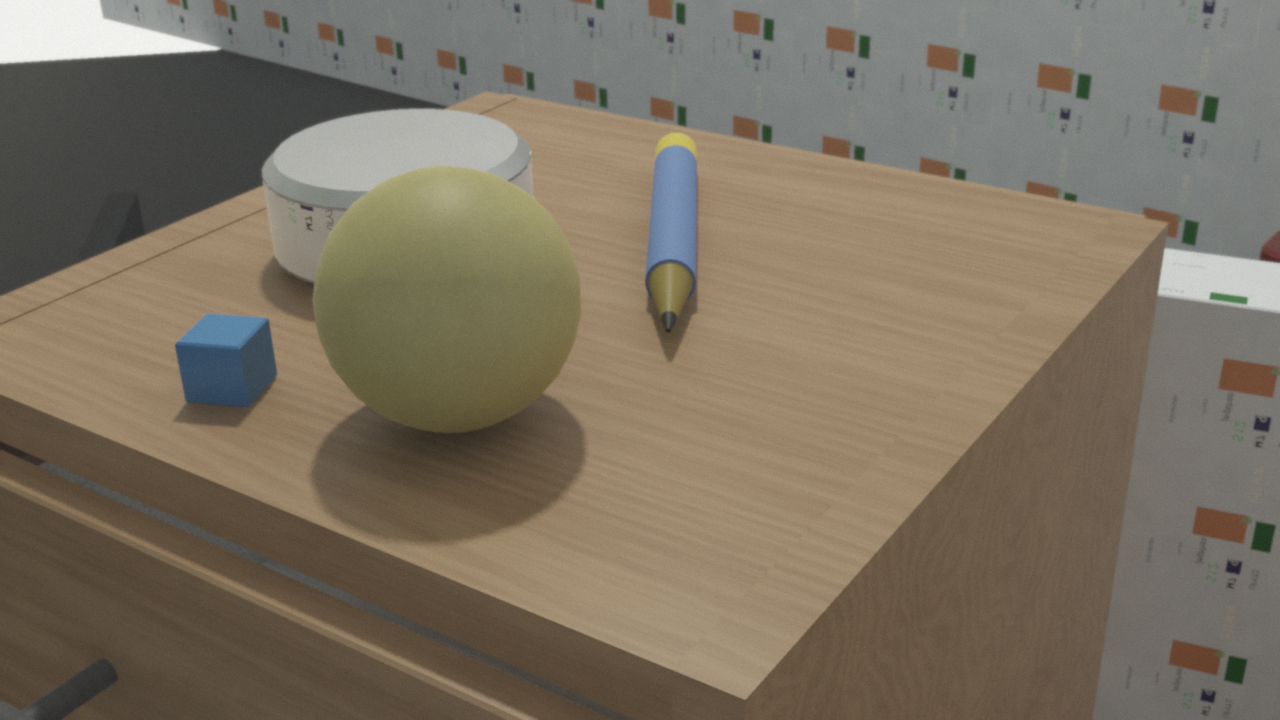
Would you say the block at pixel (226, 360) is wider than 1 cm? Format: JSON

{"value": true}

Measure the ball at pixel (447, 299) to the marker at pixel (672, 227), straight line. [cm] Format: JSON

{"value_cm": 13.3}

How broad is the ball at pixel (447, 299)? [cm] Format: JSON

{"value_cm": 6.4}

What is the depth value of the ball at pixel (447, 299)? [cm] Format: JSON

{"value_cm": 33.9}

Seen from the camera, which is farther off, the marker or the block at pixel (226, 360)? Format: JSON

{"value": "marker"}

